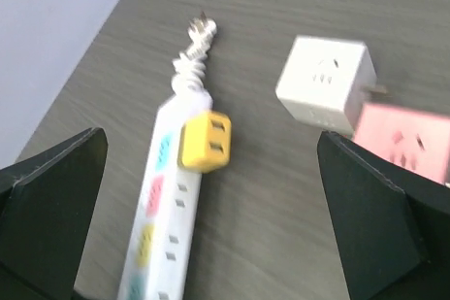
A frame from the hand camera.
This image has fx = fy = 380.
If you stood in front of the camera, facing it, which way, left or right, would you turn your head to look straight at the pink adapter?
left
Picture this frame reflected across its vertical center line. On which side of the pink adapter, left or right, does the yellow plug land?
right
